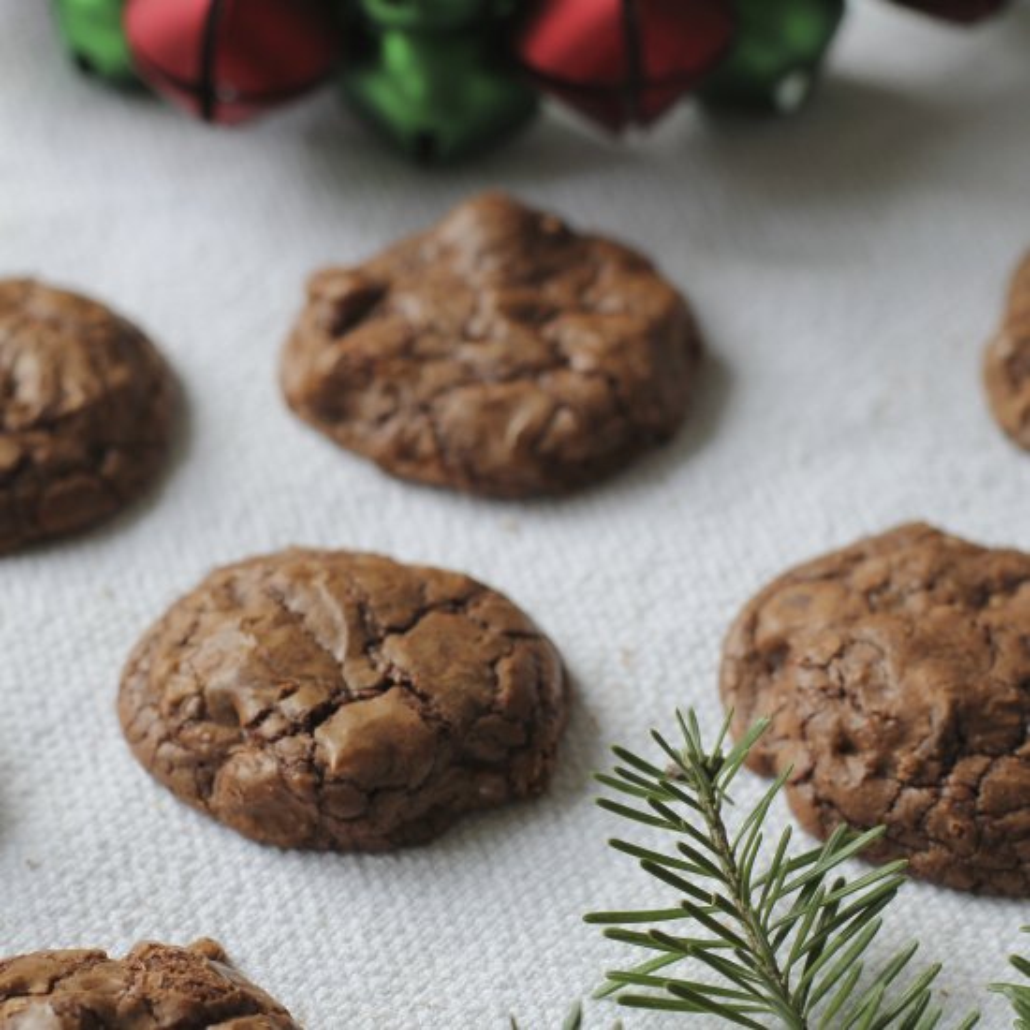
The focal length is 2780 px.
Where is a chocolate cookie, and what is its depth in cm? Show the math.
Position in the image: (345, 701)
Edges: (120, 697), (562, 705)
Apparent span = sqrt((562 - 120)^2 + (705 - 697)^2) = 442 px
Physical span ≈ 5.8 cm
Distance from the camera = focal length * physical span / apparent span = 2780 * 5.8 / 442 = 36.5 cm
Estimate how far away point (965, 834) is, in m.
0.355
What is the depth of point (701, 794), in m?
0.319
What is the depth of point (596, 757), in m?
0.374
